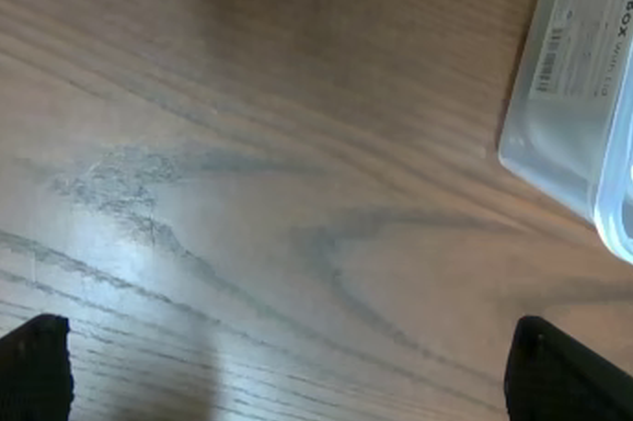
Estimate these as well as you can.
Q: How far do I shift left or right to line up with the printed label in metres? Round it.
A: Right by 0.11 metres
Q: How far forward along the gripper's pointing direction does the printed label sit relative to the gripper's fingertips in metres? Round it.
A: 0.13 metres
